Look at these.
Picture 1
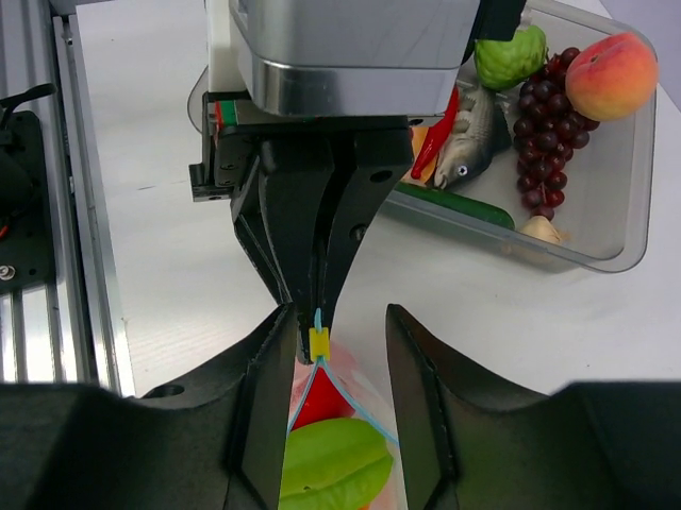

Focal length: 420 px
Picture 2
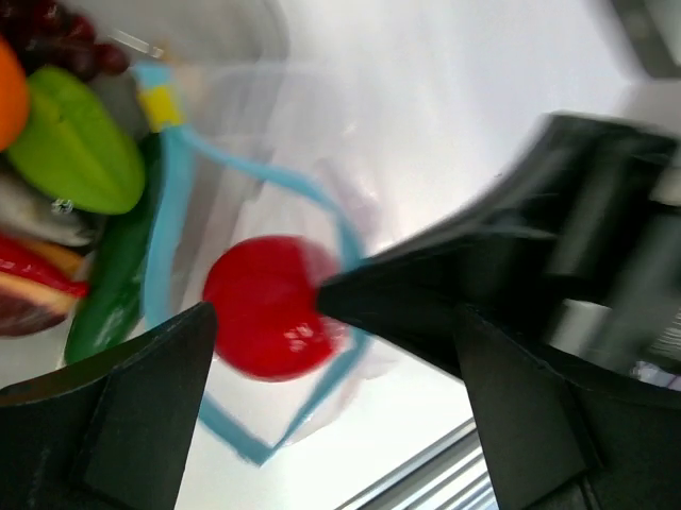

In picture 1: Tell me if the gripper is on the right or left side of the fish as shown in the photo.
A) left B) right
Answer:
A)
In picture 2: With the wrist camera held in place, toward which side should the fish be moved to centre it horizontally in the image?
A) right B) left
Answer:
A)
